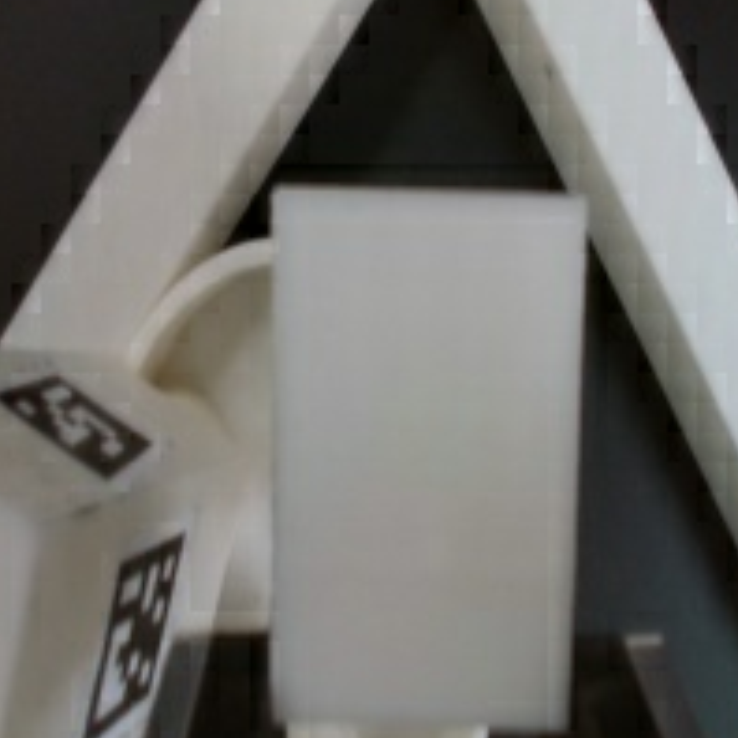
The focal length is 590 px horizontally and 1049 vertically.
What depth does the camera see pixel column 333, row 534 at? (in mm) around 71 mm
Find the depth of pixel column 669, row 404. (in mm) around 169 mm
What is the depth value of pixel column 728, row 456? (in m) around 0.146 m
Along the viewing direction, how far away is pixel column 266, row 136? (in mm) around 141 mm
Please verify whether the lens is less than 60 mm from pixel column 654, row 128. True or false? false
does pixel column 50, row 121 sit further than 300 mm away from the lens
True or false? false
